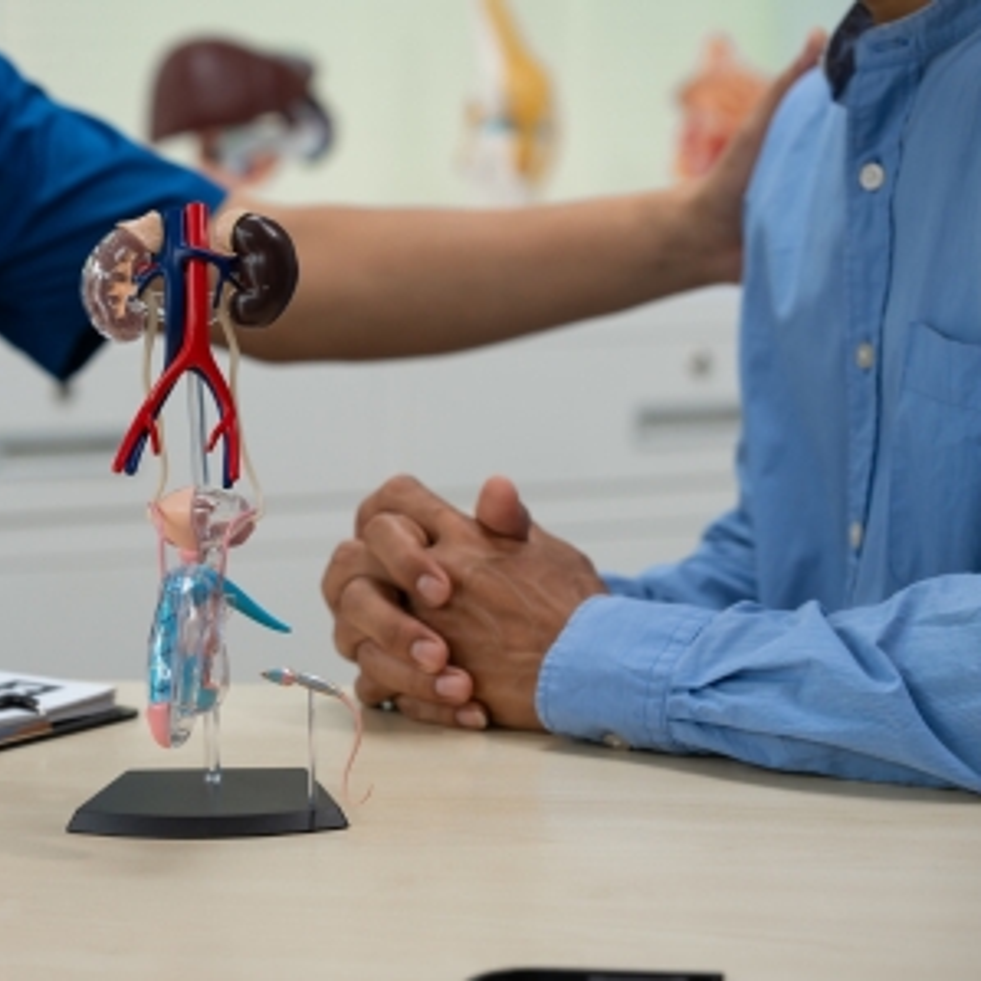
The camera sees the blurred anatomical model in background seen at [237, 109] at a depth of 238 centimeters.
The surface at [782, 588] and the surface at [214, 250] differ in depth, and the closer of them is the surface at [214, 250].
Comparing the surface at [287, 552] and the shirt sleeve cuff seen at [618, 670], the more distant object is the surface at [287, 552].
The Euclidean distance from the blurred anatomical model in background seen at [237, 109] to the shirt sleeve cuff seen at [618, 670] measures 121 centimeters.
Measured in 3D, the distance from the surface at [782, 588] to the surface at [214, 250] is 42 centimeters.
